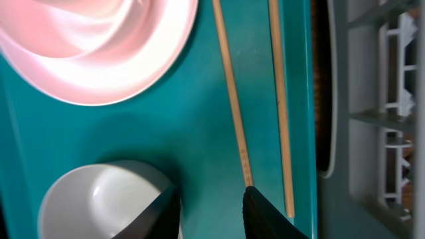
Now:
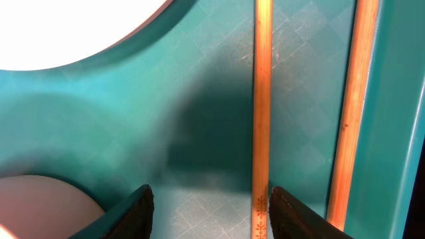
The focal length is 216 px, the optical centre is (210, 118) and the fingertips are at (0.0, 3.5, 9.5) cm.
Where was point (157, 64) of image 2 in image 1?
[175, 89]
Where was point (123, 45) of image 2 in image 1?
[155, 83]
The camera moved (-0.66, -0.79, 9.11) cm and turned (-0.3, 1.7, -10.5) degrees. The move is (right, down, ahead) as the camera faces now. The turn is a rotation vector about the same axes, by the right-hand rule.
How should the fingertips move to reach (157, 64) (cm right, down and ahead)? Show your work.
Same point in image 1: (175, 89)
Lens distortion: small
Without the rotation = (175, 89) rotated by (0.3, -1.7, 10.5) degrees = (174, 81)
Shift in x = 174 - 157 = 17 px
Pixels from centre = 174 - 210 = -36 px
Depth = (focal length · move right - pixels from centre · move ahead) / shift = (216 · (-0.66) - (-36) · 9.11) / 17 = (-142.56 - (-327.96)) / 17 = 185.4 / 17 = 10.9 cm
Right of the camera = (x - centre x) · depth / focal length = (157 - 210) · 10.9 / 216 = -2.7 cm
Down from the camera = (y - centre y) · depth / focal length = (64 - 118) · 10.9 / 216 = -2.7 cm
Offset = (right, down, depth) - fingertips = (-2.7, -2.7, 10.9) - (0.0, 3.5, 9.5) = (-2.7, -6.2, 1.4) cm
Between the fingers? no
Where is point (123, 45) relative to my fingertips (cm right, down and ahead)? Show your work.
Same point in image 1: (155, 83)
Lens distortion: small
Without the rotation = (155, 83) rotated by (0.3, -1.7, 10.5) degrees = (156, 71)
Shift in x = 156 - 123 = 33 px
Pixels from centre = 156 - 210 = -54 px
Depth = (focal length · move right - pixels from centre · move ahead) / shift = (216 · (-0.66) - (-54) · 9.11) / 33 = (-142.56 - (-491.94)) / 33 = 349.38 / 33 = 10.6 cm
Right of the camera = (x - centre x) · depth / focal length = (123 - 210) · 10.6 / 216 = -4.3 cm
Down from the camera = (y - centre y) · depth / focal length = (45 - 118) · 10.6 / 216 = -3.6 cm
Offset = (right, down, depth) - fingertips = (-4.3, -3.6, 10.6) - (0.0, 3.5, 9.5) = (-4.3, -7.1, 1.1) cm
Between the fingers? no
